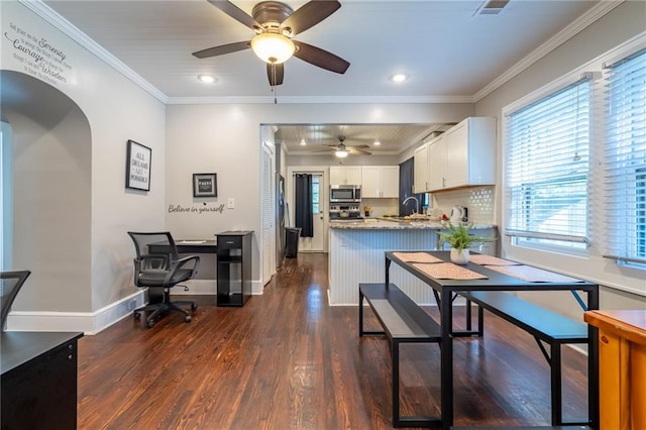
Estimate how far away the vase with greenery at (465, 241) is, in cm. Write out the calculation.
Edges: (439, 233), (493, 239)
Actual span ≈ 37.5 cm
Span in the image = sqrt((493 - 439)^2 + (239 - 233)^2) = 54 px
Focal length ≈ 290 px
Depth = focal length * actual span / span in the image = 290 * 37.5 / 54 = 201.4 cm
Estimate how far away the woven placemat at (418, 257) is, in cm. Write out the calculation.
Edges: (393, 253), (443, 261)
Actual span ≈ 39.0 cm
Span in the image = sqrt((443 - 393)^2 + (261 - 253)^2) = 51 px
Depth = focal length * actual span / span in the image = 290 * 39.0 / 51 = 221.8 cm
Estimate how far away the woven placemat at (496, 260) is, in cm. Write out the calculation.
Edges: (469, 260), (517, 262)
Actual span ≈ 35.0 cm
Span in the image = sqrt((517 - 469)^2 + (262 - 260)^2) = 48 px
Depth = focal length * actual span / span in the image = 290 * 35.0 / 48 = 211.5 cm
